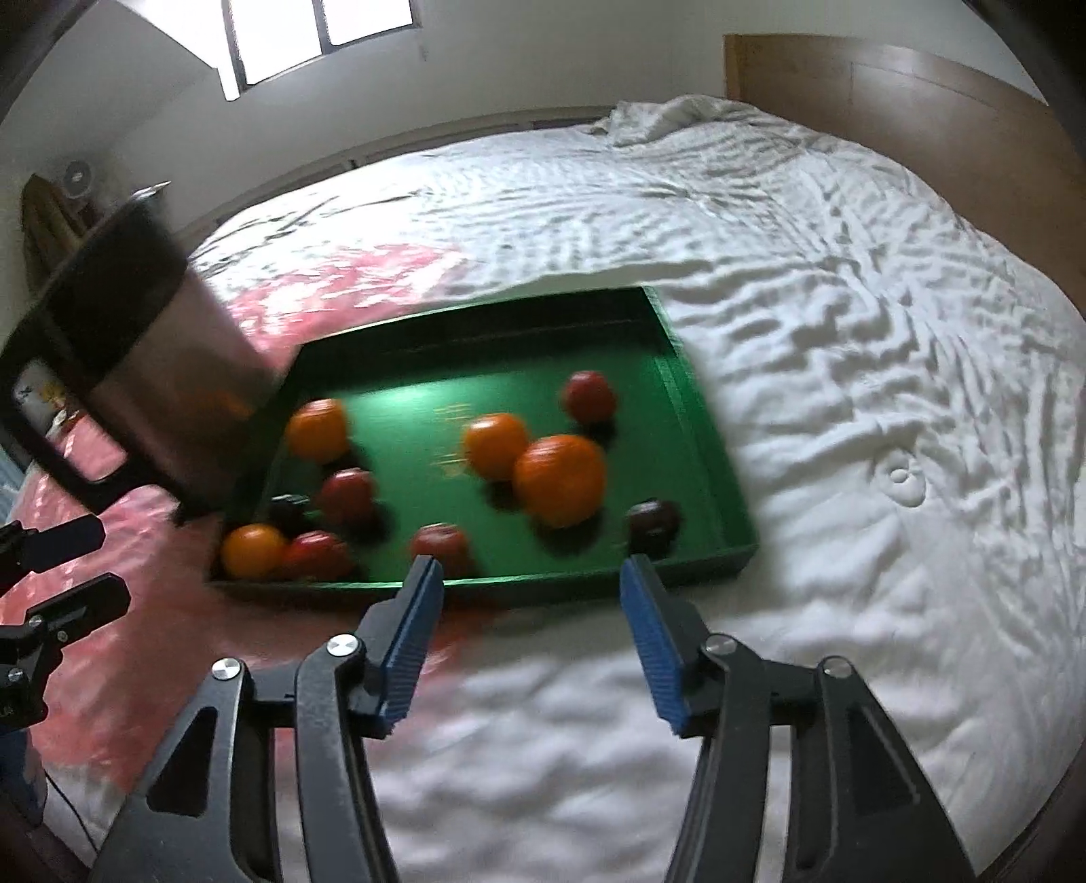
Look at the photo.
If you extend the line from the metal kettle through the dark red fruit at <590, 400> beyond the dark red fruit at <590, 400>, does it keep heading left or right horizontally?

right

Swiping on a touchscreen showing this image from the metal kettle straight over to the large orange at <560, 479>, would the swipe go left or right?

right

